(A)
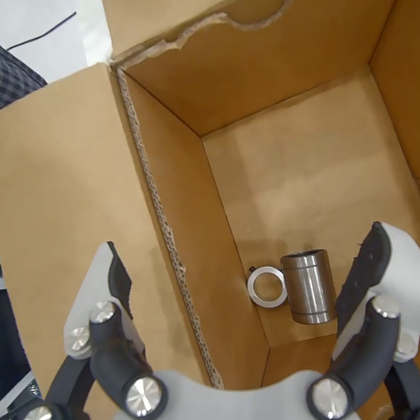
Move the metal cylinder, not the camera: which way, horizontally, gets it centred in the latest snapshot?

Left

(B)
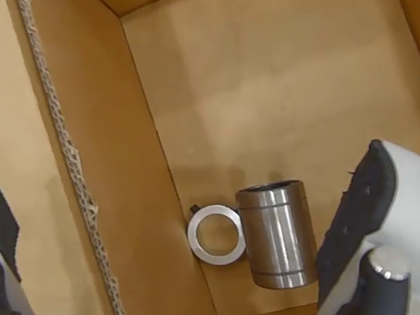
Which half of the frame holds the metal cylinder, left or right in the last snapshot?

Right

